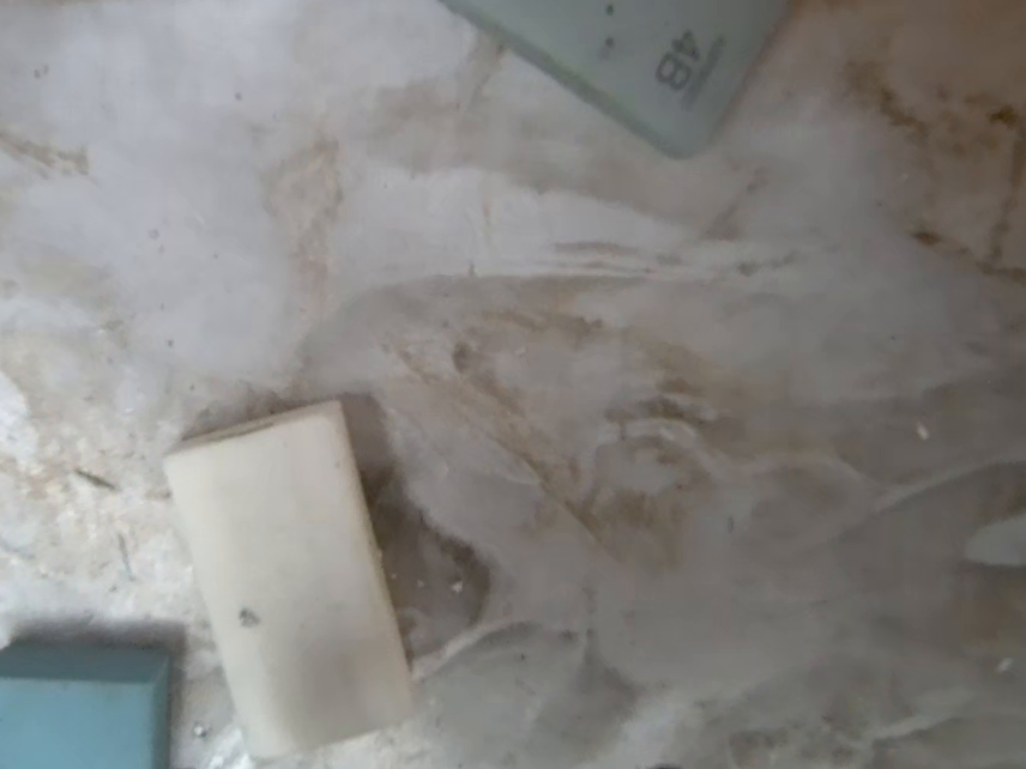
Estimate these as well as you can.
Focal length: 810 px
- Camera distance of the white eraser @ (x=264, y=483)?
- Looks like 10.9 cm.
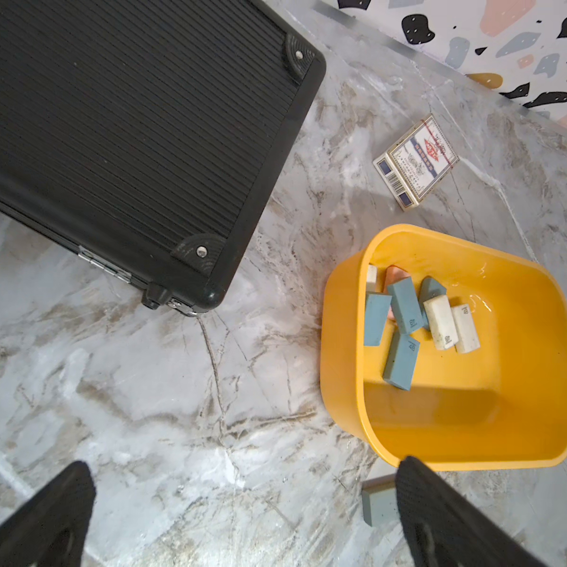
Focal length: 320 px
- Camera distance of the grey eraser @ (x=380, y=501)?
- Looks like 26.4 cm.
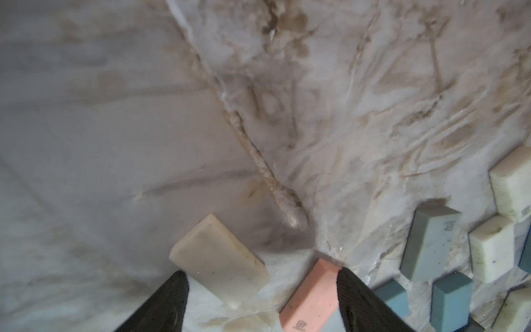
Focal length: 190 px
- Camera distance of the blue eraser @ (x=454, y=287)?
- Looks like 13.3 cm.
